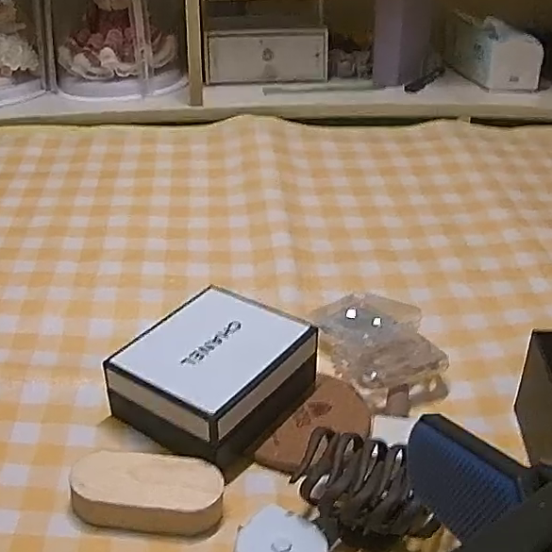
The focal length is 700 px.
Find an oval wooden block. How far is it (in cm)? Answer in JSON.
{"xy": [145, 493], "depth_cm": 39.4}
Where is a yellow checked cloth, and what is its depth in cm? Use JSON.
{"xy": [81, 227], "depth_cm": 68.9}
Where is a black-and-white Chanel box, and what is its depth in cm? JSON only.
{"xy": [209, 377], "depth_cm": 44.0}
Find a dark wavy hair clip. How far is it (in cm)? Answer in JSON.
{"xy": [365, 488], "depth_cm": 36.8}
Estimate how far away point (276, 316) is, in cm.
49.2
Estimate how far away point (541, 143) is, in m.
0.812
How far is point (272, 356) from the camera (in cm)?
45.6
